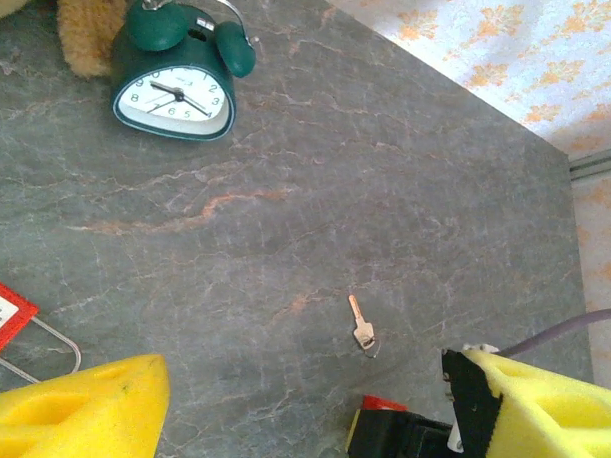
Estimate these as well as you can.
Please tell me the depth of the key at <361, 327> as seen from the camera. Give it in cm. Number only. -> 38.0
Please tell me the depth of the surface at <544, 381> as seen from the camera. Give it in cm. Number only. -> 7.3
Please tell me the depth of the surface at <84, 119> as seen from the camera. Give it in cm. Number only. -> 28.0
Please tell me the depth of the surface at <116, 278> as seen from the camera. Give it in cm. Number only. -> 27.2
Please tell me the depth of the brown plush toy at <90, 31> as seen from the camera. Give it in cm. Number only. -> 26.3
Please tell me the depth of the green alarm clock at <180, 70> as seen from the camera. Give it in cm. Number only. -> 24.8
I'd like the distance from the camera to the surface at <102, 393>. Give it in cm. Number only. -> 7.2
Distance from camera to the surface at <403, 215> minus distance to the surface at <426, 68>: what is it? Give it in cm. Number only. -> -8.3
